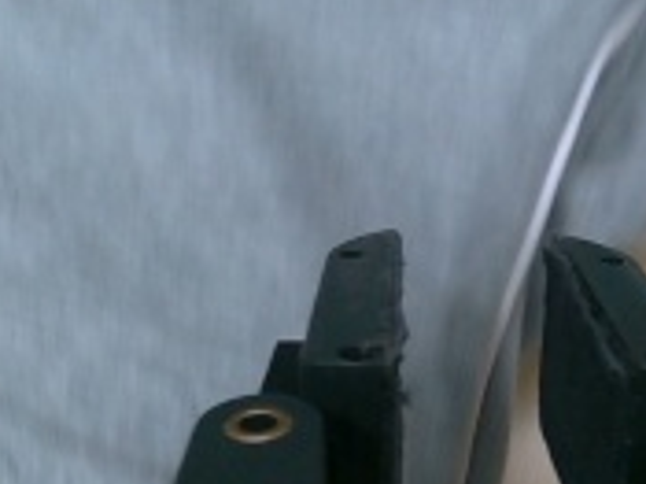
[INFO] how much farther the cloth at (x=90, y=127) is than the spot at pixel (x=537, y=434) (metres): 0.05
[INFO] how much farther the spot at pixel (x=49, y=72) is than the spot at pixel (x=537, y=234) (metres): 0.05
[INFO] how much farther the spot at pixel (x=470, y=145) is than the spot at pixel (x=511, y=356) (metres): 0.03
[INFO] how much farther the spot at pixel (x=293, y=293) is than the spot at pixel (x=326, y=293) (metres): 0.06
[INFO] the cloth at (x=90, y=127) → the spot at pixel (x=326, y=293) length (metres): 0.10
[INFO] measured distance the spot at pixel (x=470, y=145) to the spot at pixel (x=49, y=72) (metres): 0.10
